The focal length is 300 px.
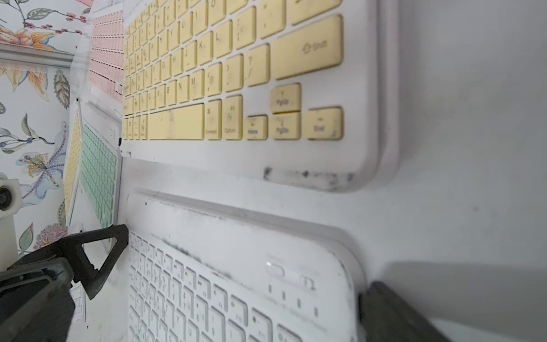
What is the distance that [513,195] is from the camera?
0.277 ft

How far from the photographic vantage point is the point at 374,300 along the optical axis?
0.341 ft

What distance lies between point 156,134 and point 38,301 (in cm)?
13.5

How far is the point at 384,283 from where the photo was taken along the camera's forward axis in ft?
0.35

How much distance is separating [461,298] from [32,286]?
249mm

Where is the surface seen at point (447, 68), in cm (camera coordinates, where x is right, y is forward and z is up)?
(4.6, 9.1, 2.7)

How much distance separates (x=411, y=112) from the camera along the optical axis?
0.10 metres

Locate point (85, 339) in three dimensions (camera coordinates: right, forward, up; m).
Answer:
(-0.299, 0.463, -0.248)

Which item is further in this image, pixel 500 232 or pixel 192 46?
pixel 192 46

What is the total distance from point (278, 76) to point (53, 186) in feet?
2.69

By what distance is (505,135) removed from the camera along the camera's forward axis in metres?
0.08

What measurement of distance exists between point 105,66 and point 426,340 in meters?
0.43

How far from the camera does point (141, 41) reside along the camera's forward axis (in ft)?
0.72

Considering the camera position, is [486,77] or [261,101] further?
[261,101]

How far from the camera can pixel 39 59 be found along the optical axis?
66.2 centimetres

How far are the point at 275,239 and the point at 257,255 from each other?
0.01 meters

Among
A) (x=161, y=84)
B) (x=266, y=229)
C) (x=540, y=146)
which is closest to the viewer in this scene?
(x=540, y=146)

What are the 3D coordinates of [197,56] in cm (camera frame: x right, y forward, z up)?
(-4.1, 15.3, 5.8)

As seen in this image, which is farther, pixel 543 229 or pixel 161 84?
pixel 161 84

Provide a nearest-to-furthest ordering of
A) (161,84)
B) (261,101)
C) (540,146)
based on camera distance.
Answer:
(540,146) < (261,101) < (161,84)

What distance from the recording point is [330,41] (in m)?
0.10

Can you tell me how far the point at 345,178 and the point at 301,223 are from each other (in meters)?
0.04

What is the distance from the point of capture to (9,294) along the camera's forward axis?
0.19 m
